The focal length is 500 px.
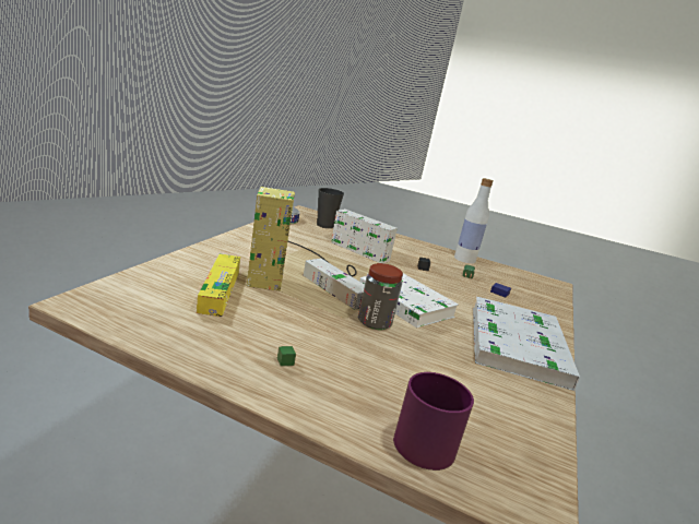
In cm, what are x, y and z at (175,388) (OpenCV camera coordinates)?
(-25.4, 18.4, 71.2)

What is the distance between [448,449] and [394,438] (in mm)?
73

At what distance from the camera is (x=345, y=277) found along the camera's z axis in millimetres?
1055

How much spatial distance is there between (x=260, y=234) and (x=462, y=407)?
1.680 feet

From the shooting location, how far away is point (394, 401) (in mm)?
751

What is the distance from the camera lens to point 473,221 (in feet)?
4.50

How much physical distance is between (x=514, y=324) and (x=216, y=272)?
0.60 meters

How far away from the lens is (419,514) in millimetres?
1443

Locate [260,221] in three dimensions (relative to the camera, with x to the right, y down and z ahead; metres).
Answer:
(-0.174, -0.080, 0.965)

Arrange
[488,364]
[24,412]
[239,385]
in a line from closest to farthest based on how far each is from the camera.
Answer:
1. [239,385]
2. [488,364]
3. [24,412]

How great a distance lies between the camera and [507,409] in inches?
30.98

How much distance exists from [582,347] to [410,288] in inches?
76.98

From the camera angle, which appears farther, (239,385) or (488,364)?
(488,364)

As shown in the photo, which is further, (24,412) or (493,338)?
(24,412)

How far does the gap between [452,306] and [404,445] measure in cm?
45.0

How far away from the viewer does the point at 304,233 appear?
140.0 cm

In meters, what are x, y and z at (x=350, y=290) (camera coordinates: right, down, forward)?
(0.001, 0.058, 1.009)

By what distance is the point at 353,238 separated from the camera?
1317 mm

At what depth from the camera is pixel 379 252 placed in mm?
1278

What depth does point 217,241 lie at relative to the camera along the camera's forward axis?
1.22 m

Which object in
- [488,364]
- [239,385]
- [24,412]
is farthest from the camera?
[24,412]

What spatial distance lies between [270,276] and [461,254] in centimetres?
62.0
